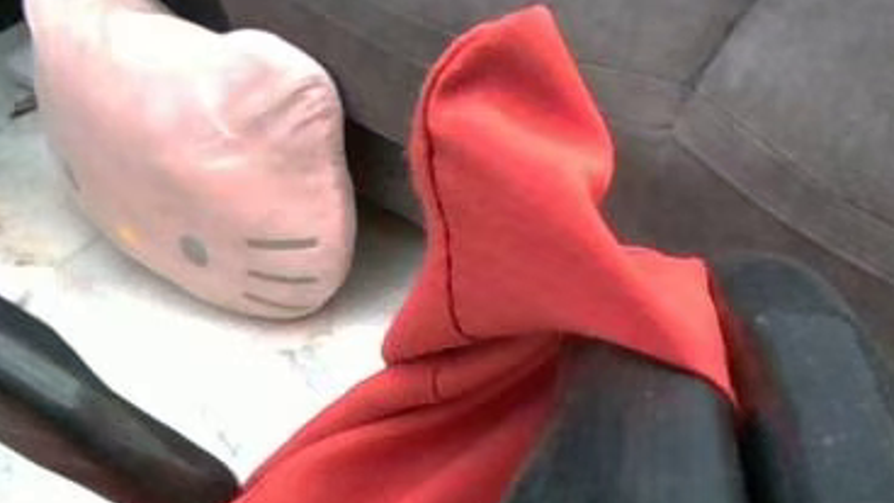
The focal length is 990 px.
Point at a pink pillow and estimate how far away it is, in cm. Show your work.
Position in the image: (193, 134)
Edges: (35, 63), (353, 226)
Apparent size = √((353 - 35)² + (226 - 63)²) = 357 px
Actual size ≈ 37.2 cm
Depth = focal length · actual size / apparent size = 990 · 37.2 / 357 = 103.2 cm
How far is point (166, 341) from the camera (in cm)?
111.0
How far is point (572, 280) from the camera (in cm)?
7.2
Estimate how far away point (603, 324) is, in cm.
7.2
